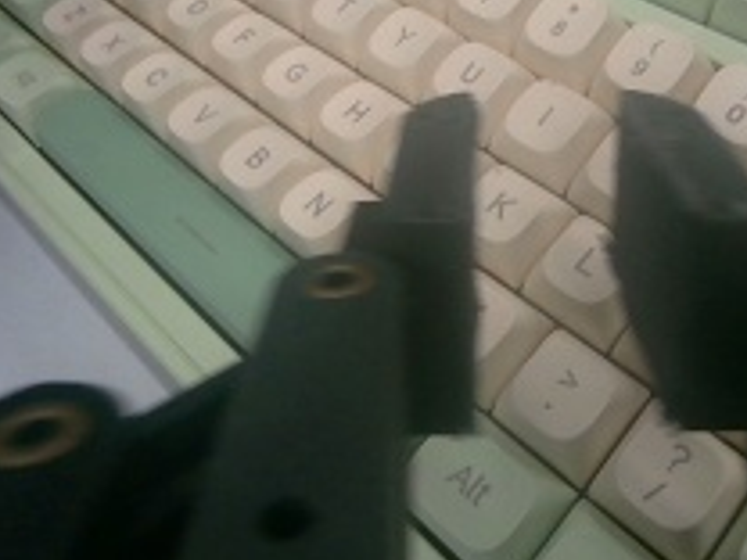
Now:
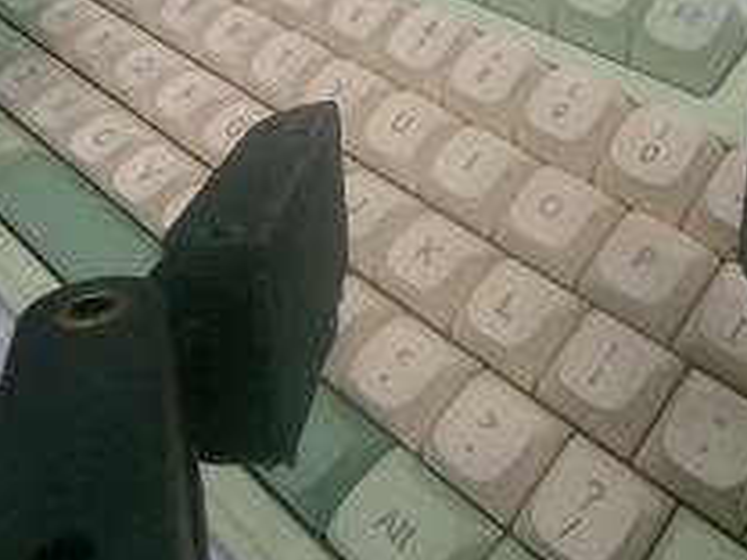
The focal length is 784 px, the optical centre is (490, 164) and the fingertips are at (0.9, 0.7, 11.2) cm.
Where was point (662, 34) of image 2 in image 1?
out of view
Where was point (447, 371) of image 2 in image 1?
[520, 327]
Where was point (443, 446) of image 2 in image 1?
[520, 403]
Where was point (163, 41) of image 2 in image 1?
out of view
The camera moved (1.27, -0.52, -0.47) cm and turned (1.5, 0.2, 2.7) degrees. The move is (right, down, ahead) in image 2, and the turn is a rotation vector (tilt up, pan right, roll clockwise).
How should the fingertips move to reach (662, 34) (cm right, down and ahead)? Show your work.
Match in image 1: out of view, so can't triangulate
Depth ≈ 14.9 cm
Right of the camera = (x - centre x) * depth / focal length = (662 - 490) * 14.9 / 784 = 3.3 cm
Down from the camera = (y - centre y) * depth / focal length = (34 - 164) * 14.9 / 784 = -2.5 cm
From the fingertips = (right, down, depth) - fingertips = (3.3, -2.5, 14.9) - (0.9, 0.7, 11.2) = (2.4, -3.2, 3.7) cm
Would closing now pinch that exact spot? no
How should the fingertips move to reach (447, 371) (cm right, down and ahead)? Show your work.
Match in image 1: (520, 327)
Lens distortion: small
Without the rotation = (520, 327) rotated by (-1.5, -0.2, -2.7) degrees = (526, 347)
Parallax in x = 526 - 447 = 79 px
Pixels from centre = 526 - 490 = 36 px
Depth = (focal length * move right - pixels from centre * move ahead) / parallax = (784 * 1.27 - 36 * (-0.47)) / 79 = (995.68 - (-16.92)) / 79 = 1012.6 / 79 = 12.8 cm
Right of the camera = (x - centre x) * depth / focal length = (447 - 490) * 12.8 / 784 = -0.7 cm
Down from the camera = (y - centre y) * depth / focal length = (371 - 164) * 12.8 / 784 = 3.4 cm
From the fingertips = (right, down, depth) - fingertips = (-0.7, 3.4, 12.8) - (0.9, 0.7, 11.2) = (-1.6, 2.7, 1.6) cm
Would closing now pinch that exact spot? no
